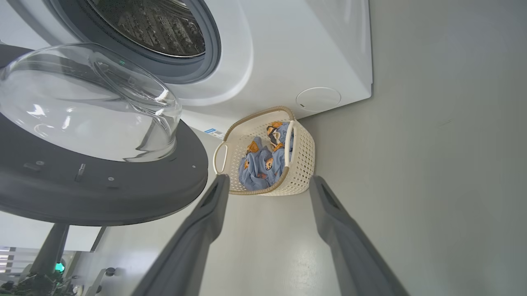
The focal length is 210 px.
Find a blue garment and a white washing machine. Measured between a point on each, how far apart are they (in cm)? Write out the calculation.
Blue garment: pixel (251, 171), depth ≈ 57.8 cm
White washing machine: pixel (248, 56), depth ≈ 40.2 cm
Gap in the image plane ≈ 24.7 cm
Depth gap = 57.8 − 40.2 = 17.6 cm
Distance = √(gap in the image plane² + depth gap²) = √(24.7² + 17.6²) = 30.3 cm
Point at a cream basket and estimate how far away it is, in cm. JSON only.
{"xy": [249, 128], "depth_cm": 63.3}
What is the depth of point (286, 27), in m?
0.319
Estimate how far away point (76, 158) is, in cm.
27.2
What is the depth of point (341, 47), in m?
0.365
